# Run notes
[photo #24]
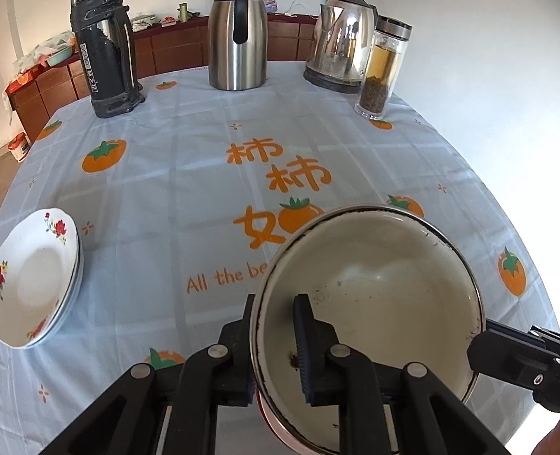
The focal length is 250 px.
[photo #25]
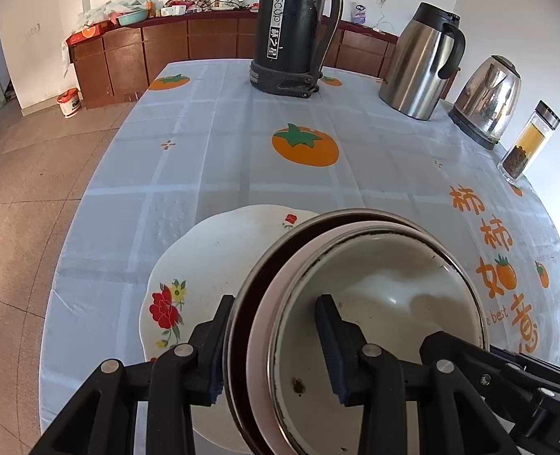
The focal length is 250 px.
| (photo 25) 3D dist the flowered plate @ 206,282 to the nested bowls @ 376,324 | 12 cm. |
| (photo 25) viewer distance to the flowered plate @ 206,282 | 18 cm. |
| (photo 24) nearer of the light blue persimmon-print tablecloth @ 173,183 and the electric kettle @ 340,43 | The light blue persimmon-print tablecloth. |
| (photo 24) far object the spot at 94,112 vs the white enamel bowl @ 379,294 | The spot at 94,112. |
